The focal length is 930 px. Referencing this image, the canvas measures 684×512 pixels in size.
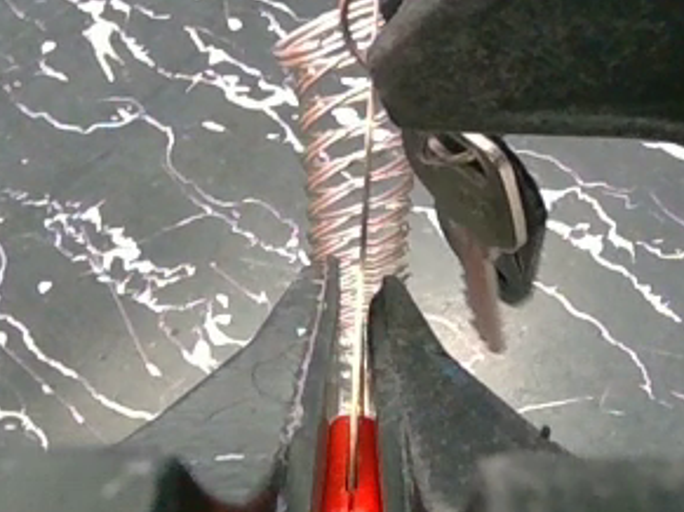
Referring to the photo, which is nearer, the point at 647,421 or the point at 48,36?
the point at 647,421

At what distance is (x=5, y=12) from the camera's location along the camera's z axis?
45.0cm

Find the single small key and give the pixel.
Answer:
(480, 214)

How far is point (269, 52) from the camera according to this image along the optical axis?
43.7 cm

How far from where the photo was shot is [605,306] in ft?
1.255

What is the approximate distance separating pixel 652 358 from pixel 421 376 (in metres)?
0.300

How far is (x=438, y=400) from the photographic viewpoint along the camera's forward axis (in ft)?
0.300

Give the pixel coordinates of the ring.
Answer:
[344,149]

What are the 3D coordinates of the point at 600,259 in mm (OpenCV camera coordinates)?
(110, 1, 391)

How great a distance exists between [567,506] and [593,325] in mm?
359

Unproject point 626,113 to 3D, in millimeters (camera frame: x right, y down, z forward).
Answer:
(27, -13, 85)

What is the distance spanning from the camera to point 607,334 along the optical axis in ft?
1.239

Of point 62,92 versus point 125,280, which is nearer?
point 125,280

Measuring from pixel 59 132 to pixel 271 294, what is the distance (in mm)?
128

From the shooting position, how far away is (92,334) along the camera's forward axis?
38.2 centimetres

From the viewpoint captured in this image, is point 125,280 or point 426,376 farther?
point 125,280

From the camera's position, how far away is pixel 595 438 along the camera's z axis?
36.1 centimetres

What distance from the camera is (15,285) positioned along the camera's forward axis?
0.391 meters

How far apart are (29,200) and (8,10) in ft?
0.361
